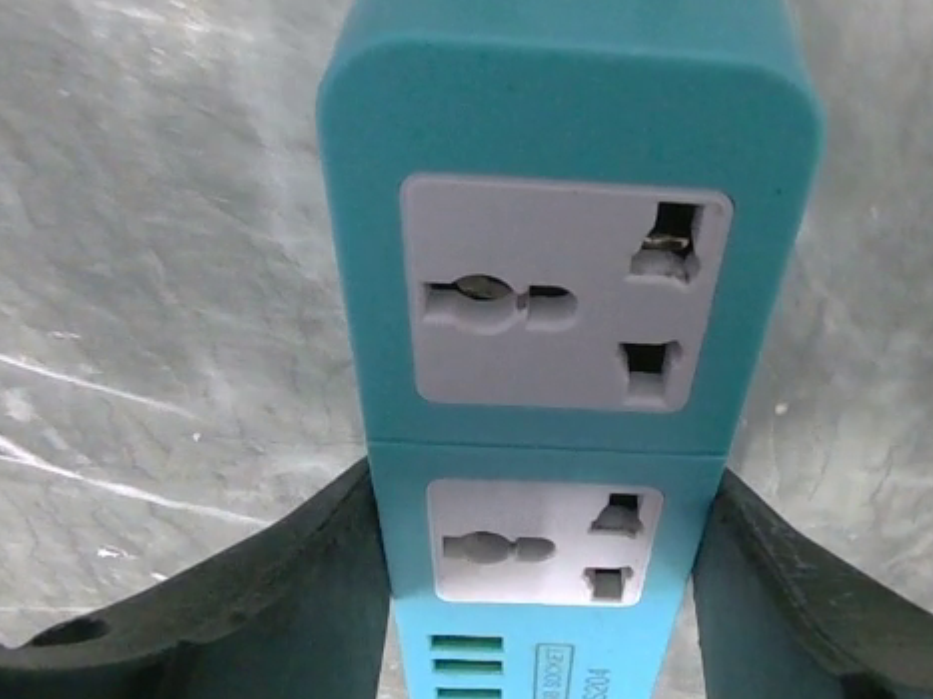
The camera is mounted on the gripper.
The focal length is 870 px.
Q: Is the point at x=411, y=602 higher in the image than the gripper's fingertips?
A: no
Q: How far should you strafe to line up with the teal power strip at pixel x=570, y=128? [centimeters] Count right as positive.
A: 0.5
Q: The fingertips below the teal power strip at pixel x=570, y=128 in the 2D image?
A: yes
